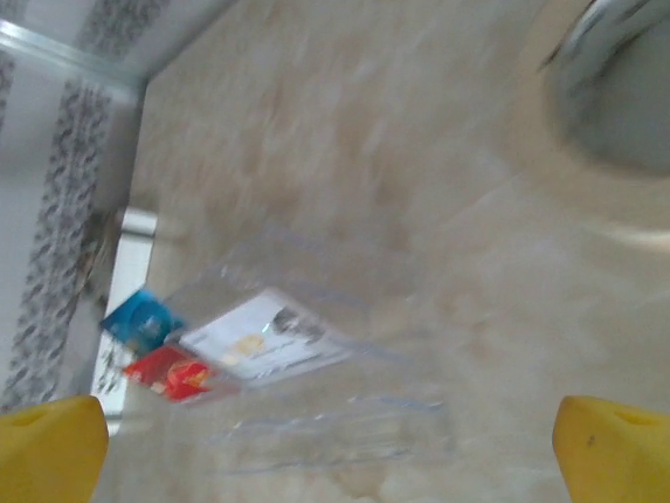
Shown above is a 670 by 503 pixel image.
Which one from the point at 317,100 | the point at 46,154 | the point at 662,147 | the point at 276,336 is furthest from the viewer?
the point at 46,154

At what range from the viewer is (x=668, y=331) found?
0.542 ft

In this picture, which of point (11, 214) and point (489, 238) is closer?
point (489, 238)

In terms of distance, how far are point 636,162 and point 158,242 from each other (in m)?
0.505

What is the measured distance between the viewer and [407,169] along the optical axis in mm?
272

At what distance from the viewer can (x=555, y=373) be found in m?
0.192

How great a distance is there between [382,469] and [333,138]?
0.710 ft

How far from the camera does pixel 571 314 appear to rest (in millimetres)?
191

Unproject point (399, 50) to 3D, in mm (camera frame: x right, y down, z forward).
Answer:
(41, -128, 293)

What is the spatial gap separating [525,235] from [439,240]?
1.89 inches

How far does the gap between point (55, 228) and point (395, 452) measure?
630 millimetres

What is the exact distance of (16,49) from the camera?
0.636 m

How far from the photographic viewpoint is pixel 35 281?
649 millimetres

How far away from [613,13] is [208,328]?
22.0cm

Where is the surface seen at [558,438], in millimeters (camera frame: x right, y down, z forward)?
(46, 38, 94)

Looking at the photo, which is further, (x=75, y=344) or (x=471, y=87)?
(x=75, y=344)

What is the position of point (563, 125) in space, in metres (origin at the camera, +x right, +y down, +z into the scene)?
(0.086, -0.047, 0.172)

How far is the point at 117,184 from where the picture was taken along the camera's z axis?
2.395 ft

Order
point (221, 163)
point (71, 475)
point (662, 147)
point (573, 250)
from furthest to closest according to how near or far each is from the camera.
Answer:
point (221, 163)
point (573, 250)
point (662, 147)
point (71, 475)

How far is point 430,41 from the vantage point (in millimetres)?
274

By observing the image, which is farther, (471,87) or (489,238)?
(471,87)

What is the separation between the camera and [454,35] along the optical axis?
0.261 metres

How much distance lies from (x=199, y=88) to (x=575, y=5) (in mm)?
459
